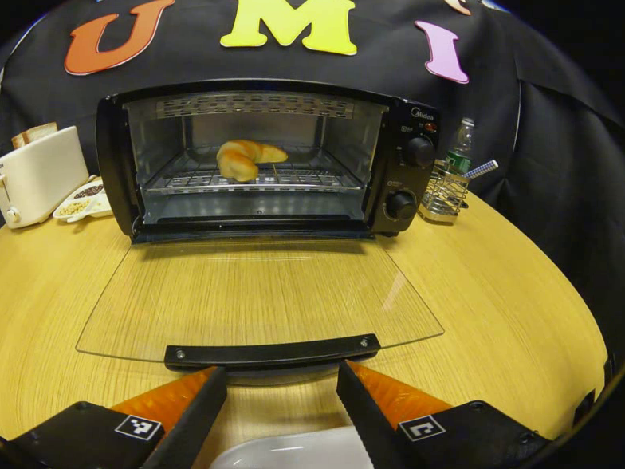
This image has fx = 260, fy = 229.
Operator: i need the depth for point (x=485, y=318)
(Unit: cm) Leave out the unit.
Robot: 20.8
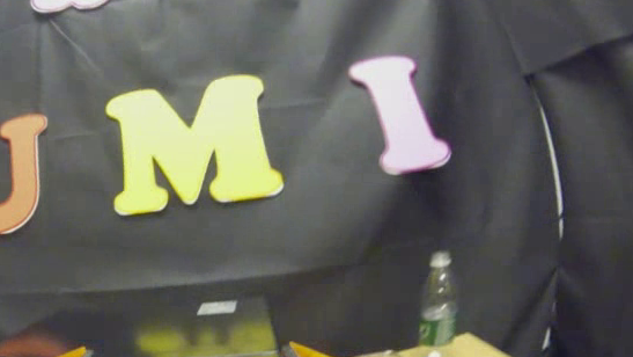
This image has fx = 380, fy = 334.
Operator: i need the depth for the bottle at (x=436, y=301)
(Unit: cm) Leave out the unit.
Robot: 58.1
